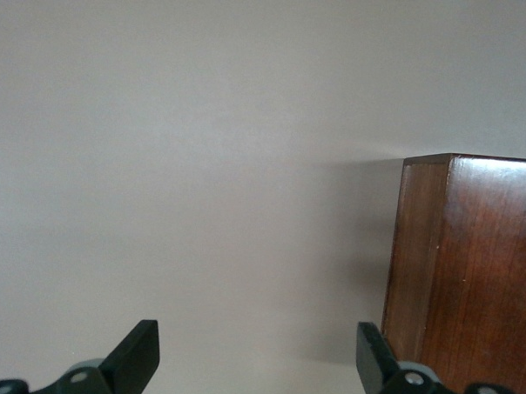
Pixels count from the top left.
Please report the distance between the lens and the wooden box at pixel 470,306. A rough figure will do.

It's roughly 16 in from the lens.

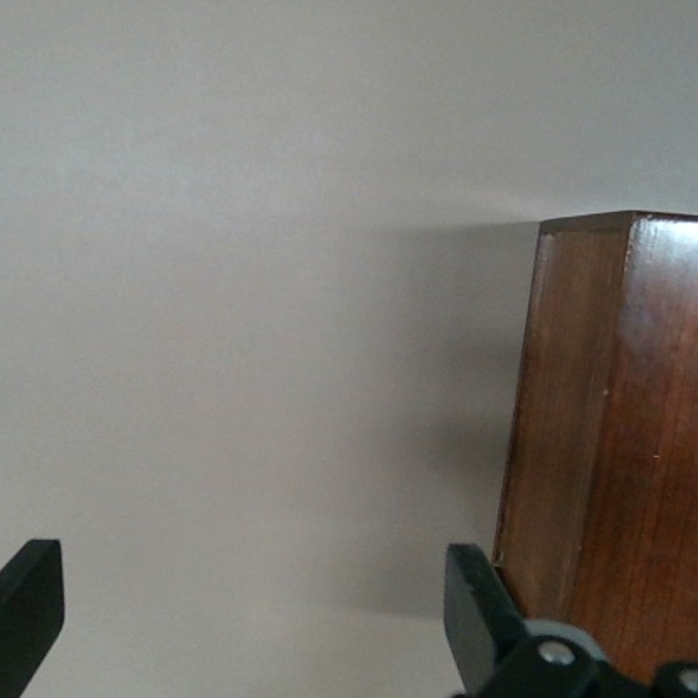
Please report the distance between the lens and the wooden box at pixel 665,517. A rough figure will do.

It's roughly 16 in from the lens.

